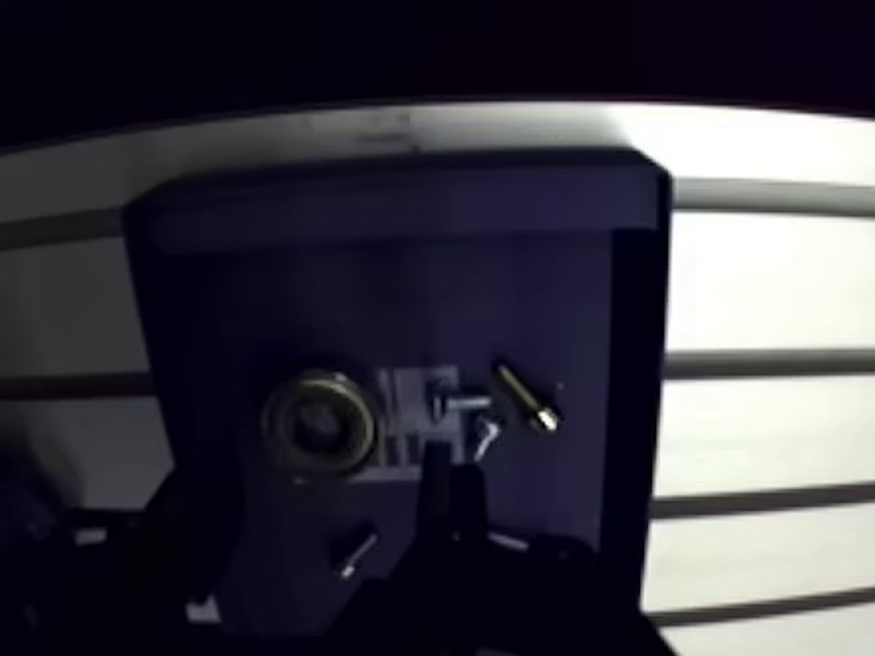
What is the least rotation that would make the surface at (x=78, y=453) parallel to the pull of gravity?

Approximately 90°.

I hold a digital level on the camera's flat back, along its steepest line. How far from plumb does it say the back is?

Approximately 68°.

